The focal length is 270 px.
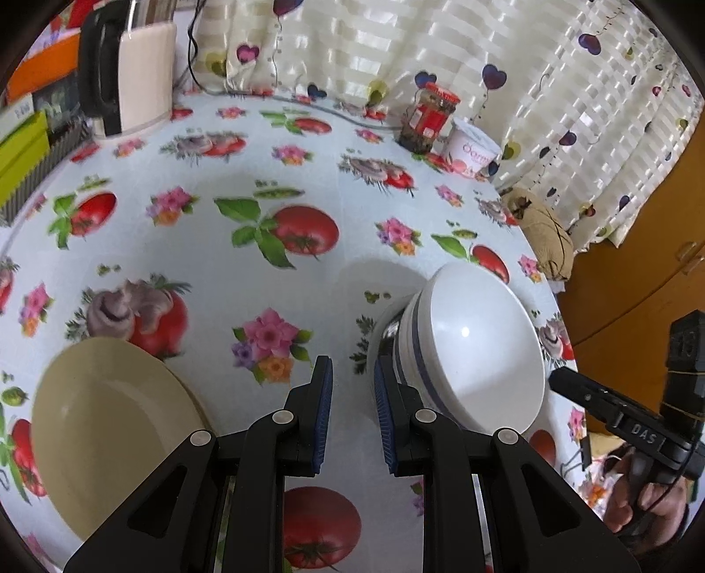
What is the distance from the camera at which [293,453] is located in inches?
2.66

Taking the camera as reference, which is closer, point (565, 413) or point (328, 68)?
point (565, 413)

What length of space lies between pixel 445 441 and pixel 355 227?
0.237 meters

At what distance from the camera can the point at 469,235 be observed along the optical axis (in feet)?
1.124

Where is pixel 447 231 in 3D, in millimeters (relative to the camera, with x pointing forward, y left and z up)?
(328, -124, 84)

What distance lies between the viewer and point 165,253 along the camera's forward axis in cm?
19.0

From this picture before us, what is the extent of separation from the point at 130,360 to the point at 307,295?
143mm

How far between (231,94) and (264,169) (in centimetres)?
29.7

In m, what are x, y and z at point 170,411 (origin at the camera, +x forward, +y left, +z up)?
(0.115, 0.099, -0.064)

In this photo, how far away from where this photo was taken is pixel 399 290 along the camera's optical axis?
249 mm

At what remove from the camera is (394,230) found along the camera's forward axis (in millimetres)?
291

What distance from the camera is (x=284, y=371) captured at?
0.179 m

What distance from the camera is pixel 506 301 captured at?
0.169 m

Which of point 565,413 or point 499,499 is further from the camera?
point 565,413

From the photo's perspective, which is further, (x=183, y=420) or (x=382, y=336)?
(x=382, y=336)

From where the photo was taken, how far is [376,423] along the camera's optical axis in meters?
0.180

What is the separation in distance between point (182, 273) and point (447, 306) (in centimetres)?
19.9

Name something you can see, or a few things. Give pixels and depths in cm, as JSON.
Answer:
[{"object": "flower-and-tomato tabletop", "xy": [211, 282], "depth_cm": 19.3}, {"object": "stacked white bowls", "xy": [476, 347], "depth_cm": 16.3}]
